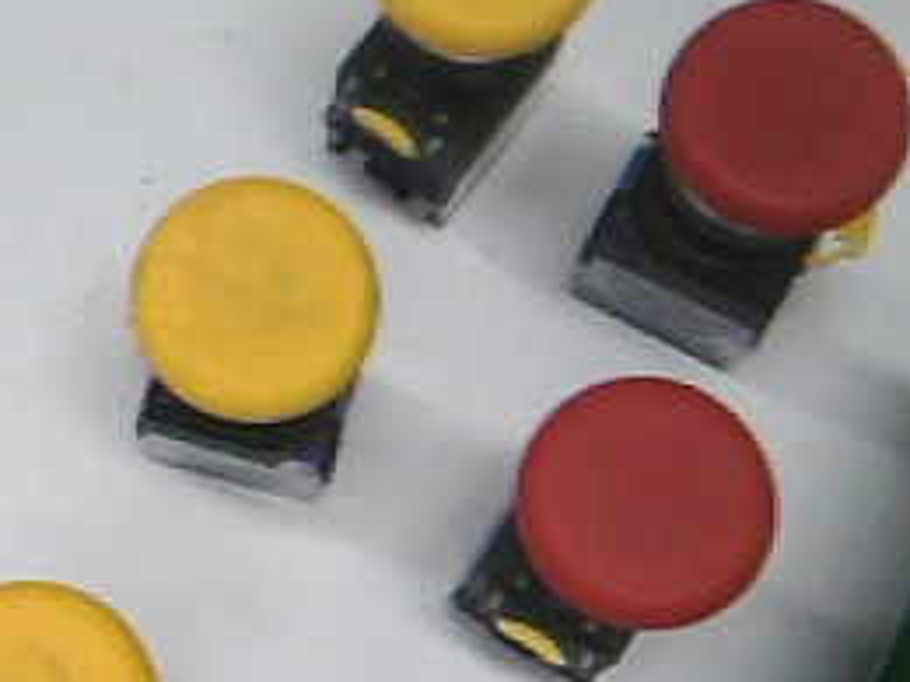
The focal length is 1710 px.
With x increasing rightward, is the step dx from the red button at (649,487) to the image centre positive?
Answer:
No.
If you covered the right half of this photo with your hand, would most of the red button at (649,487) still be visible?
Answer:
No.
